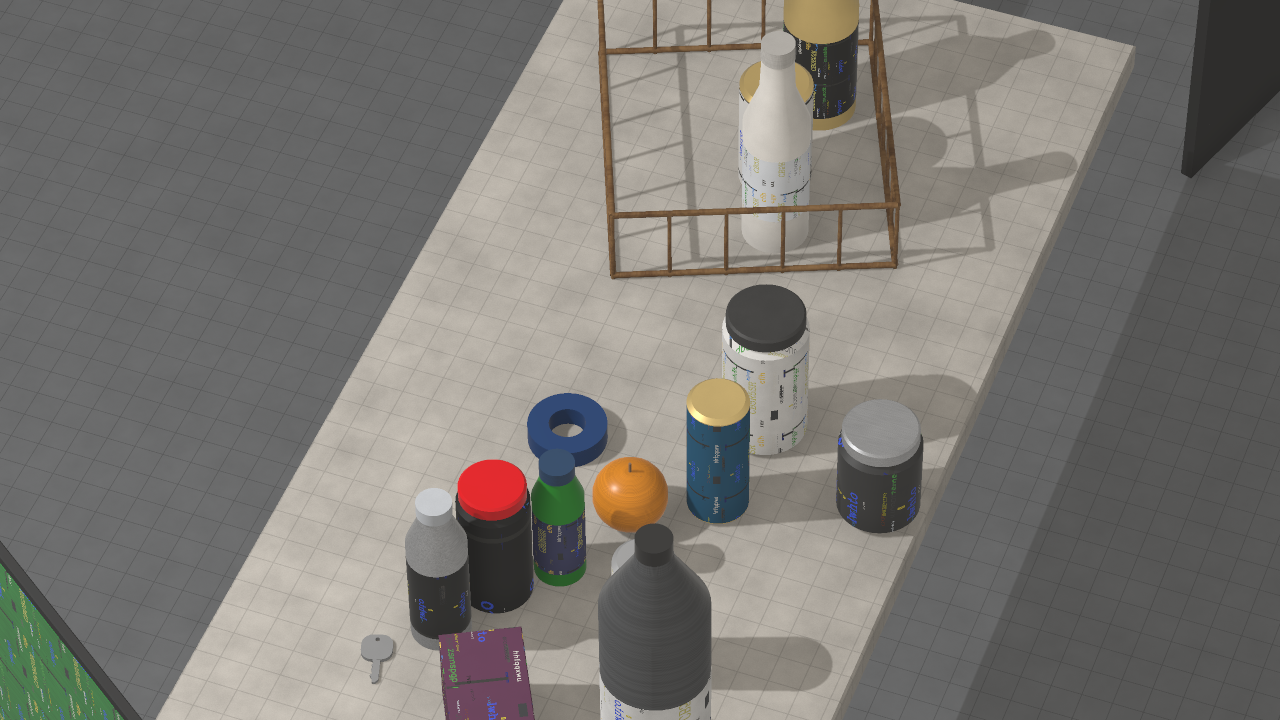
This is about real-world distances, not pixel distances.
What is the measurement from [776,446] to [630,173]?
366 millimetres

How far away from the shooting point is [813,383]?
13.714 ft

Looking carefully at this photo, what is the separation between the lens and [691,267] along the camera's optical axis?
4.274 meters

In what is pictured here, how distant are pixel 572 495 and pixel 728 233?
0.377 meters

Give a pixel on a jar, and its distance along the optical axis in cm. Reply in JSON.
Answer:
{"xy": [496, 534], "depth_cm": 392.7}

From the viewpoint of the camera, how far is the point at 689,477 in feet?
13.276

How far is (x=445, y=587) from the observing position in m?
3.924

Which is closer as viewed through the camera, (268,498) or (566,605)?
(566,605)

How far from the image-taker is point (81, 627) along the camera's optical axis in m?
4.998

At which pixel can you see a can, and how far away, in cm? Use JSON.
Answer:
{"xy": [718, 450], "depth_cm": 399.8}

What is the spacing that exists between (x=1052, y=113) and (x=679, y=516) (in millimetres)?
592

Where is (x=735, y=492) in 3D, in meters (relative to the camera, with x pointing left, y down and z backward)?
(-0.080, 0.111, -4.044)

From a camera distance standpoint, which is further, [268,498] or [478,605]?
[268,498]

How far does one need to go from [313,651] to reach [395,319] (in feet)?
1.240

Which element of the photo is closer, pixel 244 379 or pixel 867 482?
pixel 867 482

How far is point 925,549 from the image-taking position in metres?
5.059

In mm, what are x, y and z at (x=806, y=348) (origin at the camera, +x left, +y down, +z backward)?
(-140, -10, -4050)

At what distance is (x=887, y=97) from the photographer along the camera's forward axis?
4.299 meters

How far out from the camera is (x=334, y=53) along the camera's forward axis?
5569 millimetres
